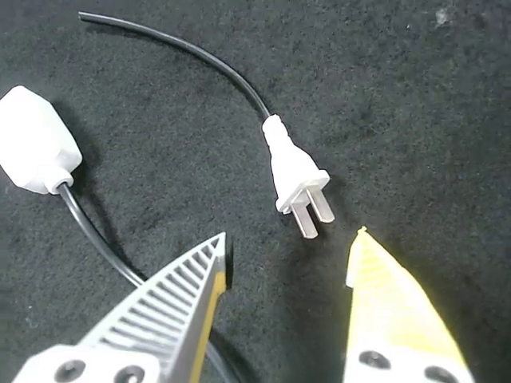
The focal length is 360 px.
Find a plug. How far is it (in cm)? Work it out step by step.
Pixel: (299, 179)
Edge pixels: (274, 179), (325, 171)
Apparent size = √((325 − 274)² + (179 − 171)²) = 52 px
Actual size ≈ 2.1 cm
Distance = focal length × actual size / apparent size = 360 × 2.1 / 52 = 14.5 cm
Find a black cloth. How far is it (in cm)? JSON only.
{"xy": [391, 89], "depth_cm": 15.4}
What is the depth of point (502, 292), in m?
0.13
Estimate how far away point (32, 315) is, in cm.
17.0
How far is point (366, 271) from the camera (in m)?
0.11
